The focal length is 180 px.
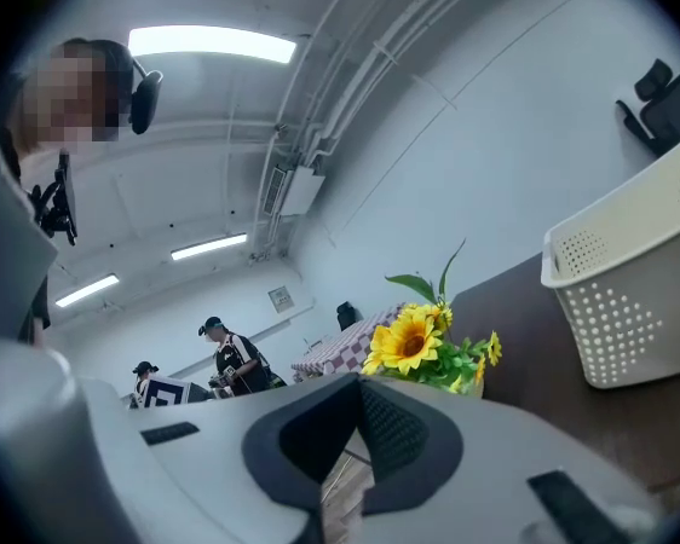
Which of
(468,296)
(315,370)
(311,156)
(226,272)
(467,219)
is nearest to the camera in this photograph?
(468,296)

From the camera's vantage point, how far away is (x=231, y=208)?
288.7 centimetres

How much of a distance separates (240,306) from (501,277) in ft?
13.78

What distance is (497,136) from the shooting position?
1024mm

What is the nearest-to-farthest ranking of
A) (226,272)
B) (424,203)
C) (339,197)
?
1. (424,203)
2. (339,197)
3. (226,272)

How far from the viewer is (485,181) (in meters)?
1.26

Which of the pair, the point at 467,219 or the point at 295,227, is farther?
the point at 295,227

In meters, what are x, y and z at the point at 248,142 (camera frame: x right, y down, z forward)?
(-1.192, -1.656, 1.966)

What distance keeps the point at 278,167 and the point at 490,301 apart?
2.60 m

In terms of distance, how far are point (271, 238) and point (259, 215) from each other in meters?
0.61

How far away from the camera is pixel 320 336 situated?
4.17 m

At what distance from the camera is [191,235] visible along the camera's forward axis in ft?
9.08

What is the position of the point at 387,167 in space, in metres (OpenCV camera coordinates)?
(0.549, -1.263, 1.979)

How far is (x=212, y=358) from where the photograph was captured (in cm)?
307.0

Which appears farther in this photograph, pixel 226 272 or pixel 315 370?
pixel 226 272

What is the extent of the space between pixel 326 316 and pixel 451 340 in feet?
13.05

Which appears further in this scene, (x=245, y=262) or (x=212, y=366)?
(x=245, y=262)

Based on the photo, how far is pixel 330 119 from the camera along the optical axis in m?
1.65

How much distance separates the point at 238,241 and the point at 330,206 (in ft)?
5.26

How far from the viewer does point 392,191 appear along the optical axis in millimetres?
2039

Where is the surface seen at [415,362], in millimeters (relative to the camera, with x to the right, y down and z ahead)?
(82, 100, 177)

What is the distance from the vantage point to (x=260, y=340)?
3567 mm

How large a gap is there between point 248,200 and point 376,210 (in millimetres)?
2224
